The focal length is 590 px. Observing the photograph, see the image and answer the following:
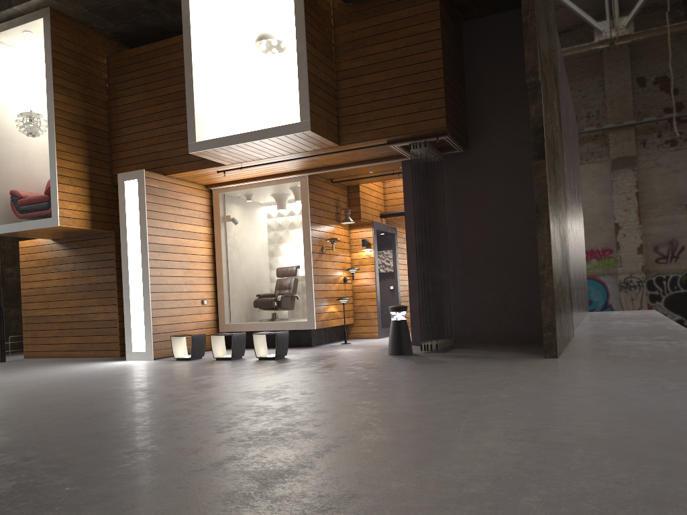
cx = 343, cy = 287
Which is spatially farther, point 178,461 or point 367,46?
point 367,46

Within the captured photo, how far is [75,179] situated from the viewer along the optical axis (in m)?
9.79

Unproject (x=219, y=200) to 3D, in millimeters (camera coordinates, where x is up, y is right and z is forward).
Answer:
(1627, -2326, 11104)

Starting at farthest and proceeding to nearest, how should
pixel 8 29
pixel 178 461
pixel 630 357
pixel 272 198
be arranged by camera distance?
1. pixel 272 198
2. pixel 8 29
3. pixel 630 357
4. pixel 178 461

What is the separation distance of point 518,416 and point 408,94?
565 centimetres

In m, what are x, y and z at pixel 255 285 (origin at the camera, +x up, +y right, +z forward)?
(0.02, -1.79, 12.06)

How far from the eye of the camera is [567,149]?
12.4 m

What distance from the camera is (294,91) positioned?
989cm

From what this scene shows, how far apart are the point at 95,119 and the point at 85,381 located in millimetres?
5213

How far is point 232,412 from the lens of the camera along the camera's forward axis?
4576 mm

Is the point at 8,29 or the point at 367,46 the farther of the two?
the point at 8,29

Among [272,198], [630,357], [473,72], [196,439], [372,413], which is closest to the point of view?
[196,439]

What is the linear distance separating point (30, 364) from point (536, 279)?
8361 millimetres

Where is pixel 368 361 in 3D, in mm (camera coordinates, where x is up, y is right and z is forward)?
(-958, 323, 7628)

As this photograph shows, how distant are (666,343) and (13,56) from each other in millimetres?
11521

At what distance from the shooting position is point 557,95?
377 inches

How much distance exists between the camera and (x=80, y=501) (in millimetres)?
2600

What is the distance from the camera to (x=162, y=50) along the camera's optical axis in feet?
32.9

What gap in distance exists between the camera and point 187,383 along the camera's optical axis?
6393 millimetres

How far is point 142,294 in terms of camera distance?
9.61 m

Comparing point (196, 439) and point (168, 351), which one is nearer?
point (196, 439)

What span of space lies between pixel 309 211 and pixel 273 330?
2210mm

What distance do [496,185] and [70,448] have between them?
7.30 m
